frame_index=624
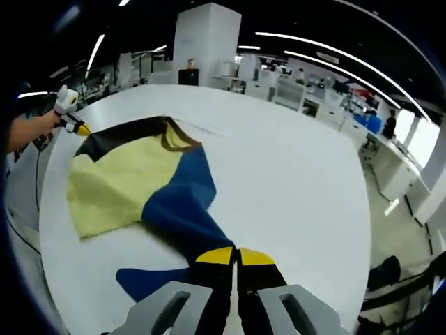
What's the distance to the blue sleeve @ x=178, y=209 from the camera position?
about 0.176m

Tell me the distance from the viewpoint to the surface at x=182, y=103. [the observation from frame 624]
about 0.600m

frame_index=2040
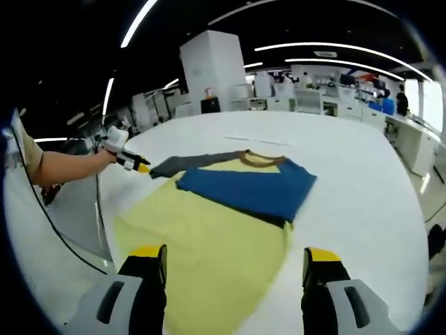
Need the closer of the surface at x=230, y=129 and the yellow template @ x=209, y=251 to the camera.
the yellow template @ x=209, y=251

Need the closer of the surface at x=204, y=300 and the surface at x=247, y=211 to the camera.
the surface at x=204, y=300

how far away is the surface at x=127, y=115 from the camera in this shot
about 3.988m

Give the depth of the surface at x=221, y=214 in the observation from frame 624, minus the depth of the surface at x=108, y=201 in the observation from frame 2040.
-0.182m

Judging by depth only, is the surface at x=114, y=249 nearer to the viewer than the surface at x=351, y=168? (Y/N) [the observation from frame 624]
Y

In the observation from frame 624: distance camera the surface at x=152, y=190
about 0.211m

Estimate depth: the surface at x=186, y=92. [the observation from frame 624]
about 0.792m

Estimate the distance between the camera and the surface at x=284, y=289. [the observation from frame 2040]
about 0.135m

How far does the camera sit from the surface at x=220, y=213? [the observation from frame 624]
about 0.206m

